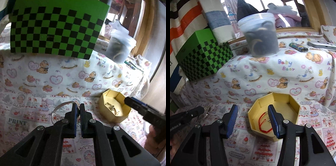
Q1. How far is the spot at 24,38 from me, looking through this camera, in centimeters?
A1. 9.5 cm

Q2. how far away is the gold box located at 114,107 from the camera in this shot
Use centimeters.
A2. 27.0 cm

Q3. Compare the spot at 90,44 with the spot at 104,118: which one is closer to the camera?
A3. the spot at 90,44

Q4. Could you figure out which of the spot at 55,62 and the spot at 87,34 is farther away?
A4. the spot at 55,62

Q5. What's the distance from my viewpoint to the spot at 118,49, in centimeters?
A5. 21.7 cm

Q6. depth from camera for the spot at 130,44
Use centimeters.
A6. 19.8 cm

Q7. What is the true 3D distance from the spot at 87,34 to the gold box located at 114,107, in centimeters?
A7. 25.7 cm

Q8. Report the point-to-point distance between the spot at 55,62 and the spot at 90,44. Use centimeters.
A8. 9.1 cm

